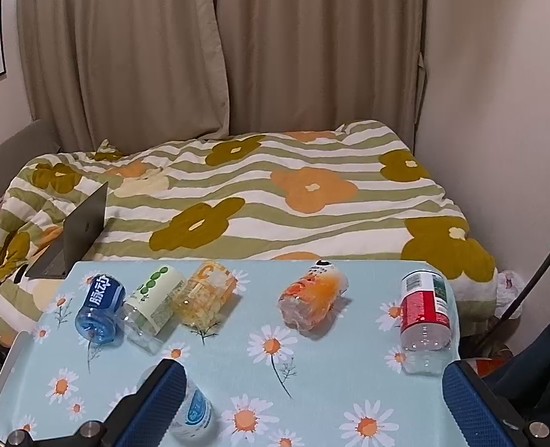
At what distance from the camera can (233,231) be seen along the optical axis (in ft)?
2.733

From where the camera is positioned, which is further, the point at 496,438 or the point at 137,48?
the point at 137,48

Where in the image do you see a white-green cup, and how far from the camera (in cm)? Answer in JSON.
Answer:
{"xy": [153, 303], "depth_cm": 37.2}

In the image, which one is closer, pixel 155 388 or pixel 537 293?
pixel 155 388

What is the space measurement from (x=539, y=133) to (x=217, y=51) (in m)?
1.305

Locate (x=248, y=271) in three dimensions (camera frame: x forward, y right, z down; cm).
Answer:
(47.9, -4.2, 7.5)

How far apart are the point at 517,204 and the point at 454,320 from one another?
0.668 meters

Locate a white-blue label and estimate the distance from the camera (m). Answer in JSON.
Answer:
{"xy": [194, 413], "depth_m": 0.251}

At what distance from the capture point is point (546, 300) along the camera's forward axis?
560 mm

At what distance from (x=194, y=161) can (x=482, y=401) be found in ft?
4.534

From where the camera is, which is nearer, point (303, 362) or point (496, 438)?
point (496, 438)

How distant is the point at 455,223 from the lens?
2.142 feet

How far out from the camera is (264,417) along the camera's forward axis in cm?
28.8

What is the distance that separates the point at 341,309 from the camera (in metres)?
0.403

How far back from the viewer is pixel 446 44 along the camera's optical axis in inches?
40.27

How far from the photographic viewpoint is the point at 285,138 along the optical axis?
138.4 centimetres

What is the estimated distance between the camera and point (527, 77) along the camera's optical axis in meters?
0.592

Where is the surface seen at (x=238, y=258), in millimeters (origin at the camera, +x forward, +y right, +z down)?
(758, -90, 85)

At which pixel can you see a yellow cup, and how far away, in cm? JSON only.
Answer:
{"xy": [206, 299], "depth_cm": 37.7}

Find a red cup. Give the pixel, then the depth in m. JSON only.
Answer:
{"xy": [426, 316], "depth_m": 0.310}

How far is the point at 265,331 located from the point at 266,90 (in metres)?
1.405

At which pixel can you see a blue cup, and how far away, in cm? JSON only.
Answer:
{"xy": [99, 307], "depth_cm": 37.0}

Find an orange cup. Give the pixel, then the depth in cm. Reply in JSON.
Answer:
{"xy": [314, 297], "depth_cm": 35.8}
